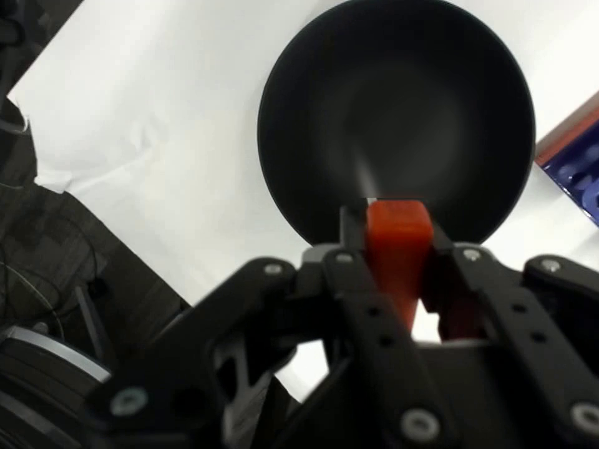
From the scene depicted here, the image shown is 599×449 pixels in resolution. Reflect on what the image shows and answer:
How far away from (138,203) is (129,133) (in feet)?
0.203

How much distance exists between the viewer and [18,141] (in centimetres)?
160.7

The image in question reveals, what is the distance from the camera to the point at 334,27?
31.2cm

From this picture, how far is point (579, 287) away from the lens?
0.110 metres

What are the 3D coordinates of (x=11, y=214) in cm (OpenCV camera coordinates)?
(-103.2, -3.5, 168.8)

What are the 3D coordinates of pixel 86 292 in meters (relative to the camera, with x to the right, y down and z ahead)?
(-0.721, 0.232, 1.583)

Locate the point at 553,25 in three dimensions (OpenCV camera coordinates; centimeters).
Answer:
(18.2, -14.3, 32.3)

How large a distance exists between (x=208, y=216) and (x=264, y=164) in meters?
0.096

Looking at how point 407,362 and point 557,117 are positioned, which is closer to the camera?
point 407,362

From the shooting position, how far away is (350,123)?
35.2 centimetres

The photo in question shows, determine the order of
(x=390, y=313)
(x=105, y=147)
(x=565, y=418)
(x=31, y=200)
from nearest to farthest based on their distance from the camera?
(x=565, y=418)
(x=390, y=313)
(x=105, y=147)
(x=31, y=200)

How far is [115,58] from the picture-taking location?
0.395m

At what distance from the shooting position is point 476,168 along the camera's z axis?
0.317m

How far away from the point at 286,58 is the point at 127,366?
0.266 meters

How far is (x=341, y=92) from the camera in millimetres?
346

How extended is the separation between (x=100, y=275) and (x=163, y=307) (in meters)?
0.259

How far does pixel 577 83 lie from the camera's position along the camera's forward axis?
32.0cm

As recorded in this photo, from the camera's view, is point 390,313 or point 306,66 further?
point 306,66

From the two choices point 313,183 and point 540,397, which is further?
point 313,183

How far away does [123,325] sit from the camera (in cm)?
162.3

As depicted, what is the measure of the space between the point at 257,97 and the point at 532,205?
0.232 meters

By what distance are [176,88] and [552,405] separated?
1.230 feet

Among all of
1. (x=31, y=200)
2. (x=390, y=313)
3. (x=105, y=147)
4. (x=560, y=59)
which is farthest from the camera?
(x=31, y=200)
